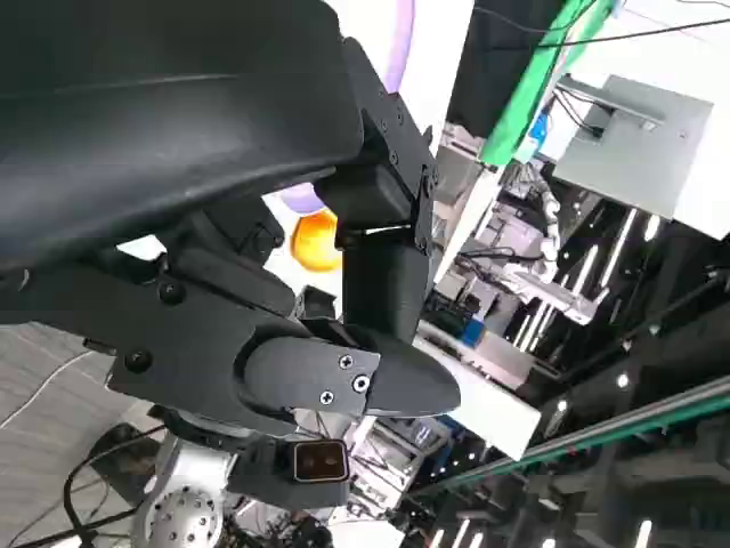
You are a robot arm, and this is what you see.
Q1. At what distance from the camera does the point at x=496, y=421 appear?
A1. 2878 mm, roughly.

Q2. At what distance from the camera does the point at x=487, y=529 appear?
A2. 5026 mm, roughly.

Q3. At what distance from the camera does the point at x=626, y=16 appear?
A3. 1719 mm, roughly.

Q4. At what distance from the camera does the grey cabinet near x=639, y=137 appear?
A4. 1356 mm, roughly.

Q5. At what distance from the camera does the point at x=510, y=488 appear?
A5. 4977 mm, roughly.

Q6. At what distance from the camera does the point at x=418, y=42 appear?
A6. 531 mm, roughly.

